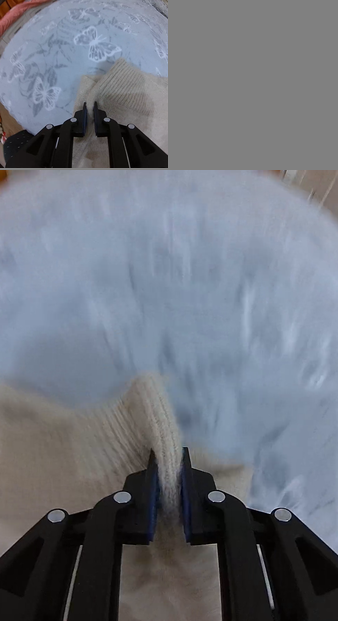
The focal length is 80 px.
> Camera-to-cream knitted sweater near (135, 93) range? Answer in inches. Reply in plain English.
Along the camera's viewing axis, the cream knitted sweater near (135, 93) is 5.1 inches out.
> Along the viewing direction, how far away is the spot at pixel (98, 97)? Answer in inches. Reply in plain English.
Relative to the camera, the spot at pixel (98, 97) sits at a depth of 5.1 inches.
> Not the pixel distance, the real one: how far is the spot at pixel (100, 32) from the cream knitted sweater near (135, 93)? Answer in inches. Reply in plain English.
The real-world distance between the spot at pixel (100, 32) and the cream knitted sweater near (135, 93) is approximately 7.1 inches.
> Can you tell how far the spot at pixel (28, 126) is from the camera? Answer in inches. Reply in plain English.
The spot at pixel (28, 126) lies at roughly 5.5 inches from the camera.
